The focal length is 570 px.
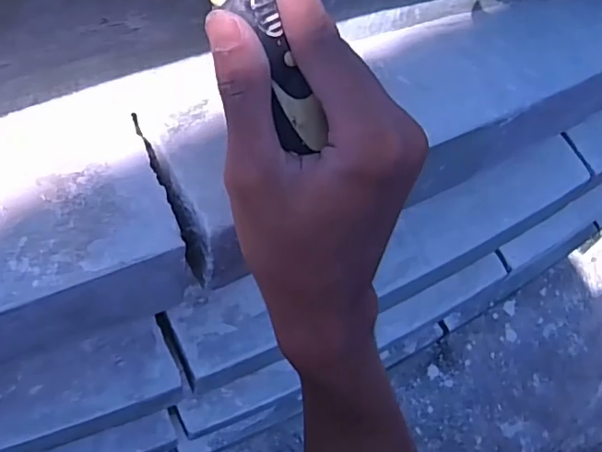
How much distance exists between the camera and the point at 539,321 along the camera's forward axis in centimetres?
179.6

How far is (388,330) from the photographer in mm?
848

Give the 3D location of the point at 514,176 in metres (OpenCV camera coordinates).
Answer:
(0.270, -0.057, 0.669)

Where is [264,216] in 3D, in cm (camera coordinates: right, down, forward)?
(-1.4, -0.4, 21.0)

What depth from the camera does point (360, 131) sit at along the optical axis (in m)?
0.19

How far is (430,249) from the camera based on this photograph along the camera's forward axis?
0.61 metres

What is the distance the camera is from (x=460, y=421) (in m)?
1.60

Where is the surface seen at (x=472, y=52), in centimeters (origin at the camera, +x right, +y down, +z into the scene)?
(12.4, -11.5, 36.8)

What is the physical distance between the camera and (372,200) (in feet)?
0.67

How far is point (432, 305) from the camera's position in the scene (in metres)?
0.86

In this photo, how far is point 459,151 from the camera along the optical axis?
1.124 ft

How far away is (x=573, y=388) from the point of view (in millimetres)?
1696
